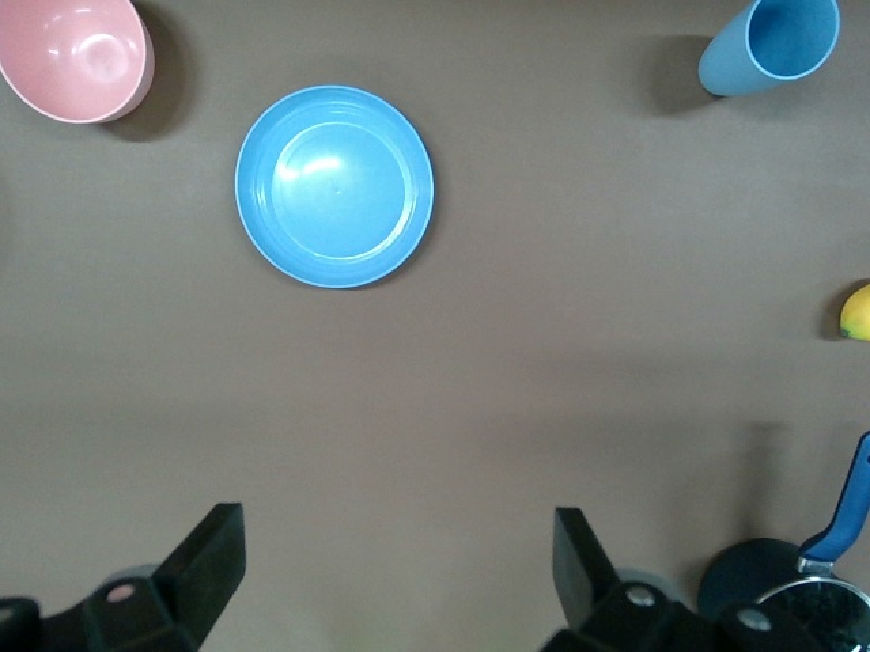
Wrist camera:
**Question:** Along the gripper's pointing direction, would the blue plate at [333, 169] lie beyond a 20 cm advance? Answer in JSON.
**Answer:** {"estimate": true}

**Question:** what's the side-to-side gap from the fingers to the blue plate
Measure in centimetres. A rough figure will do. Answer in JSON. Positive means right.
**Answer:** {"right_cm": -9}

